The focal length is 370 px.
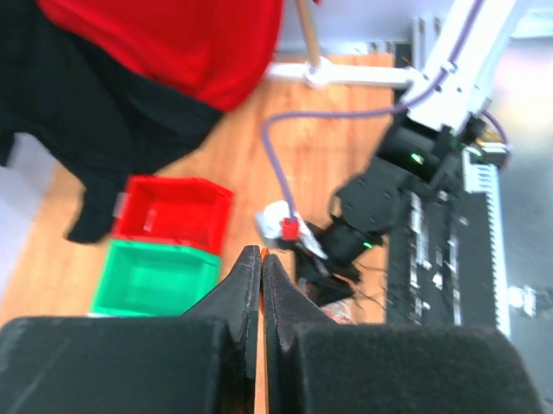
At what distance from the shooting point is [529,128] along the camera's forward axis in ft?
2.115

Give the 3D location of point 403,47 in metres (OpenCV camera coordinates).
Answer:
(0.265, -0.334, 0.786)

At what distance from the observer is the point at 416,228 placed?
614mm

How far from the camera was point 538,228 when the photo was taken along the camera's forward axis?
577 mm

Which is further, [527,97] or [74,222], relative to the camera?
[74,222]

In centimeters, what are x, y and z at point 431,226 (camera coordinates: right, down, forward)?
(25.0, 3.1, 60.9)

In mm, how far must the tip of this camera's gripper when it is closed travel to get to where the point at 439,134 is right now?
312

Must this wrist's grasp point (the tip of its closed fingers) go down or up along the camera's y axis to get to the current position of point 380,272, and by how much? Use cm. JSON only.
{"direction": "down", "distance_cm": 8.4}

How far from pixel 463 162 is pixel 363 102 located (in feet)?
0.705

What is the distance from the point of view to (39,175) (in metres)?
0.768

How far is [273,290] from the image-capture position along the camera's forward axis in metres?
0.100

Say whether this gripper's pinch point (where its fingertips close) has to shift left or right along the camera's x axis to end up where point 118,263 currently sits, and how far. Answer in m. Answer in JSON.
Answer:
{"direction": "left", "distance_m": 0.261}

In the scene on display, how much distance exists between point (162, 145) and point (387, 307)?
1.687ft

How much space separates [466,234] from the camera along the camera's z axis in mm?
592

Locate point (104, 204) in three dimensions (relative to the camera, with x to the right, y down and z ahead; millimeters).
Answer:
(-317, -4, 672)

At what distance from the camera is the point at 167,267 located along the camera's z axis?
0.660 metres

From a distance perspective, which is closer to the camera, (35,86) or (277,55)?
(35,86)

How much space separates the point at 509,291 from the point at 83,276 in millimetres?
716

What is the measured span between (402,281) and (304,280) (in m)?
0.224

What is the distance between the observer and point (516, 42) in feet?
2.350

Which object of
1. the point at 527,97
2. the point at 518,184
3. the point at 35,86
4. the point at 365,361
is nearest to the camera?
the point at 365,361

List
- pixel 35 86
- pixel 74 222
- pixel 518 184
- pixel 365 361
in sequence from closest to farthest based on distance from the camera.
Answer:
pixel 365 361 → pixel 35 86 → pixel 518 184 → pixel 74 222

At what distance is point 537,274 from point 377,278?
0.226 m

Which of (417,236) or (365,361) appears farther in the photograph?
(417,236)

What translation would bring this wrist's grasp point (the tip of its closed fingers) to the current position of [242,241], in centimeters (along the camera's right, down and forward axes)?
(-5.5, 4.2, 50.8)

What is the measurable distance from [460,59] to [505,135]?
1.165 feet

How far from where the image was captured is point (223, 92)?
27.96 inches
